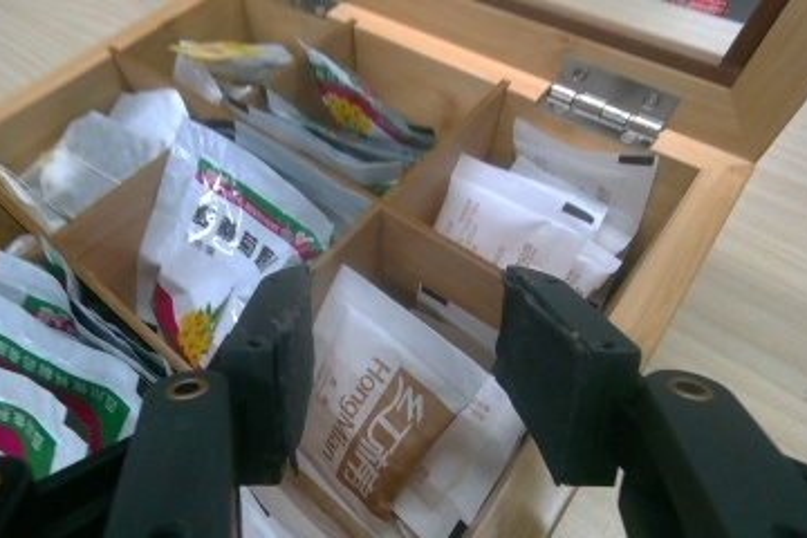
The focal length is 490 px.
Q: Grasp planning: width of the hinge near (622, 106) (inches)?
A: 0.7
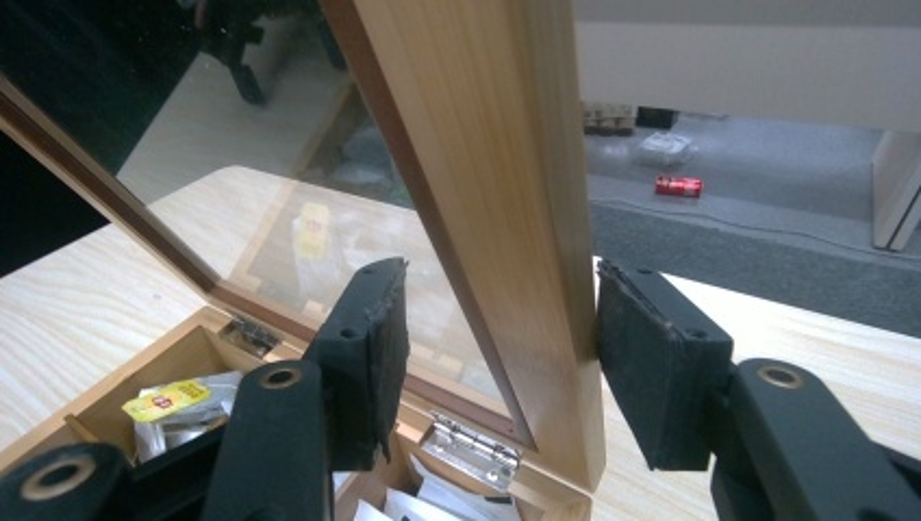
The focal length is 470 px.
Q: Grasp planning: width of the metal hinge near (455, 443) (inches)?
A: 0.6
